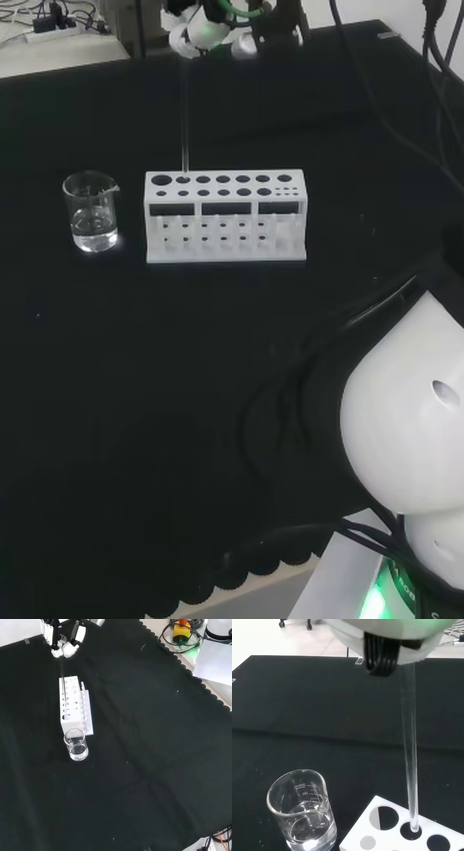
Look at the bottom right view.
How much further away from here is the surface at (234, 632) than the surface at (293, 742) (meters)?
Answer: 2.718
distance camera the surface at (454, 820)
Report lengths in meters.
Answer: 0.392
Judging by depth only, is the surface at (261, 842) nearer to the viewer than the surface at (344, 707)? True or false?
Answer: True
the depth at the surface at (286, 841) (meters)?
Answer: 0.374
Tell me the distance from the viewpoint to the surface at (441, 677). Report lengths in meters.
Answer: 0.673
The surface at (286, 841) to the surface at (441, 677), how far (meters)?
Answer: 0.493
